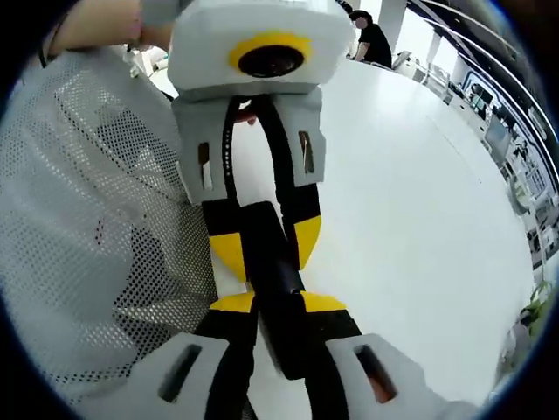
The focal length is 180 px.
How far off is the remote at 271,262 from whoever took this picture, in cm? 13.2 centimetres.
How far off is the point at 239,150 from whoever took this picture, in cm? 21.1 centimetres.
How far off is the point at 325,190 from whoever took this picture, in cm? 19.0 centimetres.
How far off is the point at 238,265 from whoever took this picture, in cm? 12.0 centimetres.
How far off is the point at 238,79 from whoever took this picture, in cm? 6.2 centimetres.
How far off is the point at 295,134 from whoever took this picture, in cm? 10.2 centimetres.
